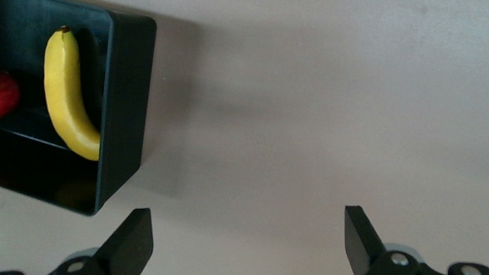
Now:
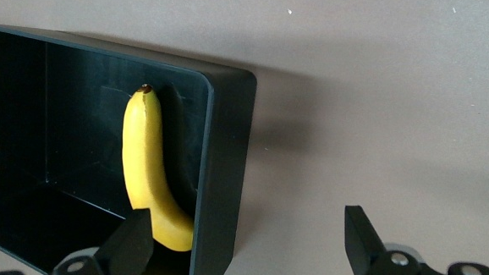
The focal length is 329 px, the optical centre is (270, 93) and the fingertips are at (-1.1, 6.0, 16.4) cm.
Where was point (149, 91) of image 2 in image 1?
[67, 31]
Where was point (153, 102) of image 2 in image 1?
[71, 40]
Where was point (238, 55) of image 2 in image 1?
[141, 5]
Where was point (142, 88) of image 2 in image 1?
[61, 28]
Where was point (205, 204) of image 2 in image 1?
[109, 121]
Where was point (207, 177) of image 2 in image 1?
[110, 98]
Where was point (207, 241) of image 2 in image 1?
[113, 151]
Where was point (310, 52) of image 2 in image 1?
[198, 5]
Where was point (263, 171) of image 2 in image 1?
[164, 98]
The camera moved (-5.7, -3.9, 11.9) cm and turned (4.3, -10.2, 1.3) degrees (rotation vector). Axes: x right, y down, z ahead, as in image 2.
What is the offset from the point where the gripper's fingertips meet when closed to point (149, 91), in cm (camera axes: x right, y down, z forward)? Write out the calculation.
Same point in image 1: (67, 31)
Lens distortion: small
Without the rotation = (67, 31) rotated by (-4.3, 10.2, -1.3) degrees = (141, 64)
Parallax in y = 64 - 91 = -27 px
Pixels from centre = 64 - 93 = -29 px
Depth = (focal length * move down - pixels from centre * move ahead) / parallax = (329 * (-3.9) - (-29) * 11.9) / (-27) = (-1283.1 - (-345.1)) / (-27) = -938 / (-27) = 34.7 cm
Right of the camera = (x - centre x) * depth / focal length = (149 - 270) * 34.7 / 329 = -12.8 cm
Down from the camera = (y - centre y) * depth / focal length = (91 - 93) * 34.7 / 329 = -0.2 cm
Offset = (right, down, depth) - fingertips = (-12.8, -0.2, 34.7) - (-1.1, 6.0, 16.4) = (-11.7, -6.2, 18.3) cm
Would the fingertips close on that exact spot? no
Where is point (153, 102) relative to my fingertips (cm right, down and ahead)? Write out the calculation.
Same point in image 1: (71, 40)
Lens distortion: small
Without the rotation = (71, 40) rotated by (-4.3, 10.2, -1.3) degrees = (144, 72)
Parallax in y = 72 - 102 = -30 px
Pixels from centre = 72 - 93 = -21 px
Depth = (focal length * move down - pixels from centre * move ahead) / parallax = (329 * (-3.9) - (-21) * 11.9) / (-30) = (-1283.1 - (-249.9)) / (-30) = -1033.2 / (-30) = 34.4 cm
Right of the camera = (x - centre x) * depth / focal length = (153 - 270) * 34.4 / 329 = -12.2 cm
Down from the camera = (y - centre y) * depth / focal length = (102 - 93) * 34.4 / 329 = 0.9 cm
Offset = (right, down, depth) - fingertips = (-12.2, 0.9, 34.4) - (-1.1, 6.0, 16.4) = (-11.1, -5.1, 18.0) cm
Would the fingertips close on that exact spot? no
